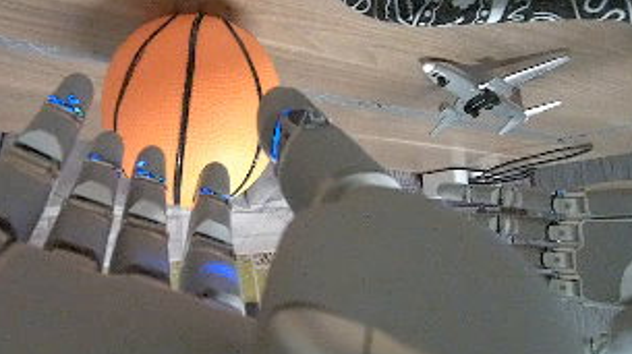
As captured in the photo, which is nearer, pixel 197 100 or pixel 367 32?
pixel 197 100

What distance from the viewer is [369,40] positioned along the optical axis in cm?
36.5

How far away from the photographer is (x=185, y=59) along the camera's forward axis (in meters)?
0.244

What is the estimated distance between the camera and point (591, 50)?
16.95 inches

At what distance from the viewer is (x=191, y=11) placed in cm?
28.7

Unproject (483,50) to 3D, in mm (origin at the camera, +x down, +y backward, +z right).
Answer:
(-92, -405, 125)

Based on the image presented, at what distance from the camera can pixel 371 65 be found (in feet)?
1.344

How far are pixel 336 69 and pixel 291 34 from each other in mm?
81

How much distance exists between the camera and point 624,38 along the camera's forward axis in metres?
0.416

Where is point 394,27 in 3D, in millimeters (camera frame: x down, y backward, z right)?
(-98, -350, 52)

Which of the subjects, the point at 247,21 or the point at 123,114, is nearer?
the point at 123,114

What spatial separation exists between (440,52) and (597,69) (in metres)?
0.164

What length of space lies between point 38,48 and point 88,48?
37 mm

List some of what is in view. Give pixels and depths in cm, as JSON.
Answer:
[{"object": "ball", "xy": [187, 92], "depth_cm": 24.1}]

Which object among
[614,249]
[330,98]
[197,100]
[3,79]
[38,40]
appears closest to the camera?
[197,100]

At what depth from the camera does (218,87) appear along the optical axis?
9.72 inches

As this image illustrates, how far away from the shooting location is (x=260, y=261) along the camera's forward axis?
70.7 cm

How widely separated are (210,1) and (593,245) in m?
0.343
